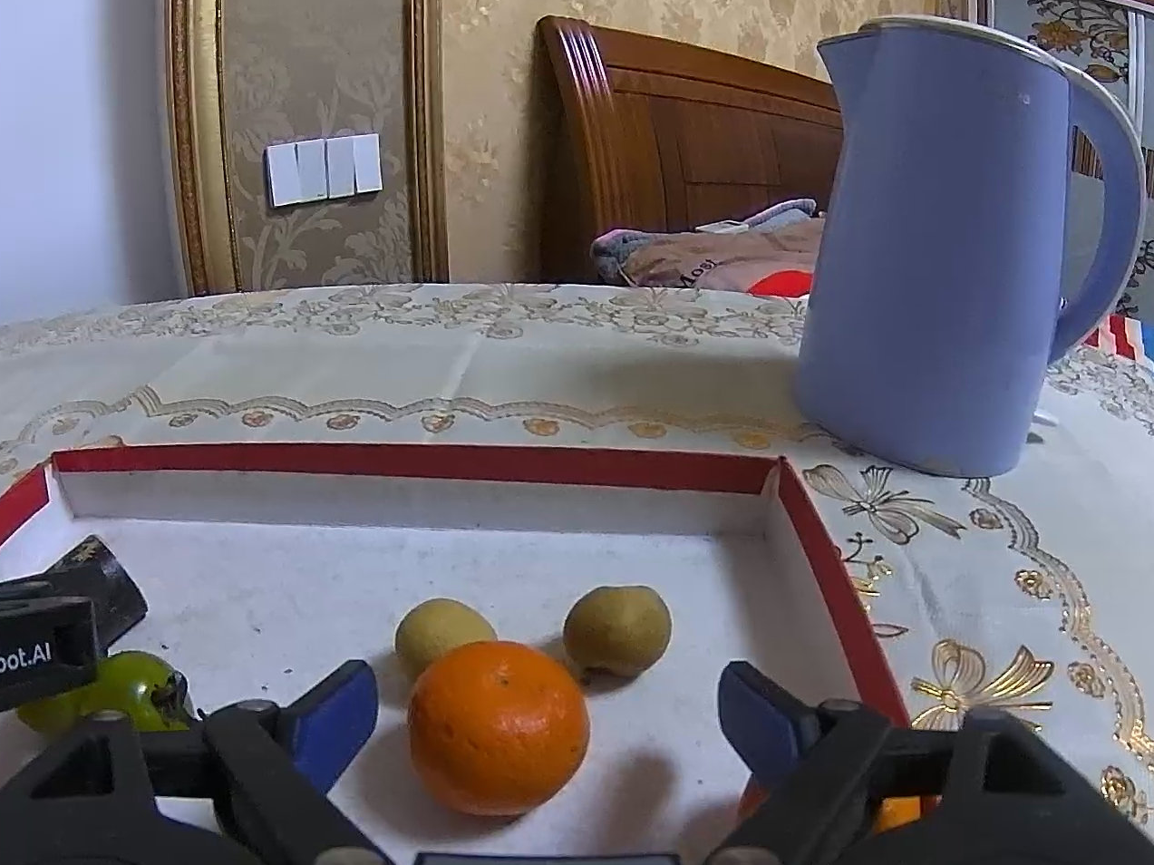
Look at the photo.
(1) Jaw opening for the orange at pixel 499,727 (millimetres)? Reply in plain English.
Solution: For the orange at pixel 499,727, the width is 42 mm.
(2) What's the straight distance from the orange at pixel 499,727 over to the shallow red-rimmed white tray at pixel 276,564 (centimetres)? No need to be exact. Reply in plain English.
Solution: From the orange at pixel 499,727 to the shallow red-rimmed white tray at pixel 276,564 it is 14 cm.
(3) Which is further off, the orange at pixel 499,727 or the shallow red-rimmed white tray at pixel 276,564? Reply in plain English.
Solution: Between the orange at pixel 499,727 and the shallow red-rimmed white tray at pixel 276,564, the one lying at greater depth is the shallow red-rimmed white tray.
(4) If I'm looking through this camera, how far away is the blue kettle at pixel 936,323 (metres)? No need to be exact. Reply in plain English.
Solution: Along the camera's viewing axis, the blue kettle at pixel 936,323 is 0.28 m out.
